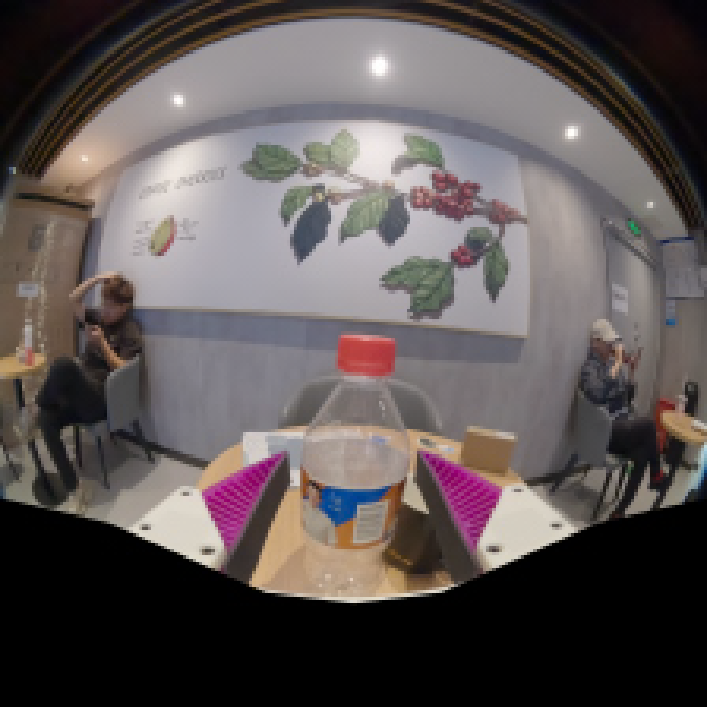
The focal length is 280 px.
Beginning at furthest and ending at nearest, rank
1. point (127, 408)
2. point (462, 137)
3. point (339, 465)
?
point (462, 137)
point (127, 408)
point (339, 465)

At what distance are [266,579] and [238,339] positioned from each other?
1.350 meters

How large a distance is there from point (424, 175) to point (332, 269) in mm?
746

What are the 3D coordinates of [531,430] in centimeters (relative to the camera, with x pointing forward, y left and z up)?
(143.7, -113.4, -50.1)

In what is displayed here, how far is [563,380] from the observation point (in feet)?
4.589

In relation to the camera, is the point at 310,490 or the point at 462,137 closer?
the point at 310,490

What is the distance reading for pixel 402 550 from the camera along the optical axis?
0.757 ft

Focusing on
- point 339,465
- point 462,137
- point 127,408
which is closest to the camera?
point 339,465

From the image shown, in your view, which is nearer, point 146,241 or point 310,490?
point 310,490

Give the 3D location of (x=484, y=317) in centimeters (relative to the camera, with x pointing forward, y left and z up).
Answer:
(132.7, -68.5, 18.3)

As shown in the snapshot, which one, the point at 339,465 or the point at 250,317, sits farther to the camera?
the point at 250,317

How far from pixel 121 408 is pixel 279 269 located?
3.826 feet

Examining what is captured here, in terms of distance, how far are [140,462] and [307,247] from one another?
5.958 ft

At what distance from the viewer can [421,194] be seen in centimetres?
125.6

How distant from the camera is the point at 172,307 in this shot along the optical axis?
1.334m

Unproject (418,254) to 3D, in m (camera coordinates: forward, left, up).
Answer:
(1.295, -0.322, 0.489)

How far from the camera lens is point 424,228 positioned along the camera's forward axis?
4.193 feet

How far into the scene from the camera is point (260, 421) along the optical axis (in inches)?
57.10

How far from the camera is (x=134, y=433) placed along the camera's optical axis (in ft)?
5.032

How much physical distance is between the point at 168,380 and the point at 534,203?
2.573m

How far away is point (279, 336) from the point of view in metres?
1.393

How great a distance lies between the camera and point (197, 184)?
1245 millimetres

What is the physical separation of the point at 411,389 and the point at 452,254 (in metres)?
0.723
